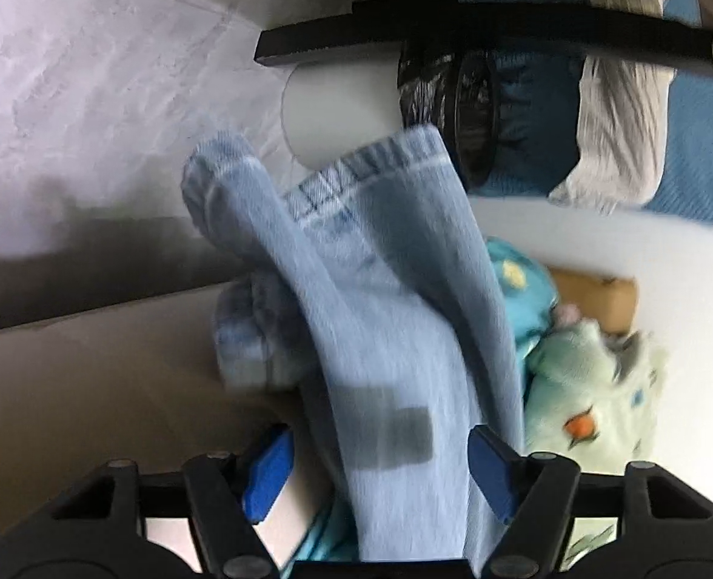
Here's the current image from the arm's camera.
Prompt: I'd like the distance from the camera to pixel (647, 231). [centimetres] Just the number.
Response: 87

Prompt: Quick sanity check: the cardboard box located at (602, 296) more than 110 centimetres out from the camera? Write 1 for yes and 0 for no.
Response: 0

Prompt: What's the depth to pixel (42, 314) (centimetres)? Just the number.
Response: 36

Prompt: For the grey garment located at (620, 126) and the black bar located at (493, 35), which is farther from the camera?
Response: grey garment

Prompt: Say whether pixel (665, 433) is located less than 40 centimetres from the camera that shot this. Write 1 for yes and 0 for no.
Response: 0

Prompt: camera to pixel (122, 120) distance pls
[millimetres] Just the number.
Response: 404

